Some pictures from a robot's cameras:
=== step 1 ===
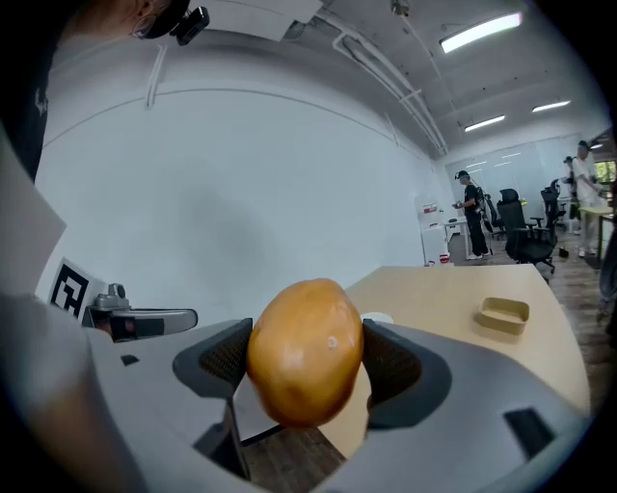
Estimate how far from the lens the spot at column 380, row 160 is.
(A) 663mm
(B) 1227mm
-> B
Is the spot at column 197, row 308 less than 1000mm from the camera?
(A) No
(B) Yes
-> B
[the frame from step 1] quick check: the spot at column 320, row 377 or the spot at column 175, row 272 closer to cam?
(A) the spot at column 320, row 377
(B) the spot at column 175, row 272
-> A
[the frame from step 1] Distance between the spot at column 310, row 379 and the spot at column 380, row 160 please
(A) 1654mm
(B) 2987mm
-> A
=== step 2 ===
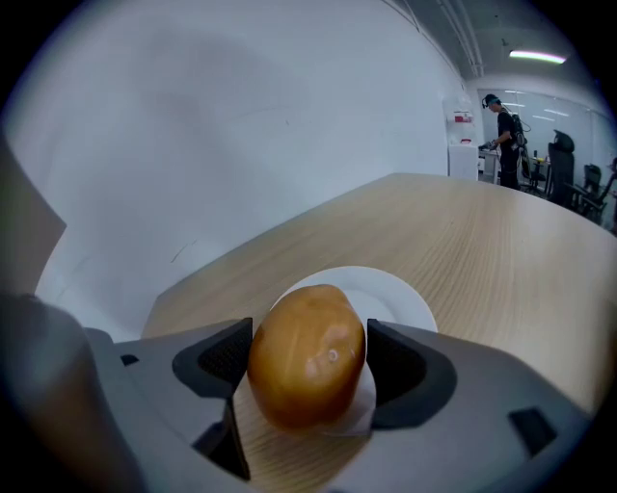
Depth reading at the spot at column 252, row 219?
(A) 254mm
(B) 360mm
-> B
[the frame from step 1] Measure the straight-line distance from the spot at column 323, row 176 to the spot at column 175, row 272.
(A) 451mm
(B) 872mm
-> B
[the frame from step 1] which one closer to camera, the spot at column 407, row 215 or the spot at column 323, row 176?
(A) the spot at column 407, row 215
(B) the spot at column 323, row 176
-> B
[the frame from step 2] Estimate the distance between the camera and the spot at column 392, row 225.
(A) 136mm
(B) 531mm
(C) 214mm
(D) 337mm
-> C
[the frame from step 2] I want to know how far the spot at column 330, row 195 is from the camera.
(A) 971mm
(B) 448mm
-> B
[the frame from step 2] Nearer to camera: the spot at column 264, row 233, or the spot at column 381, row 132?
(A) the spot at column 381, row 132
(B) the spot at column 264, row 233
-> B
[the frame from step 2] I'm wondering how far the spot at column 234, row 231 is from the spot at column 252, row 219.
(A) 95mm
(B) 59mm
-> B
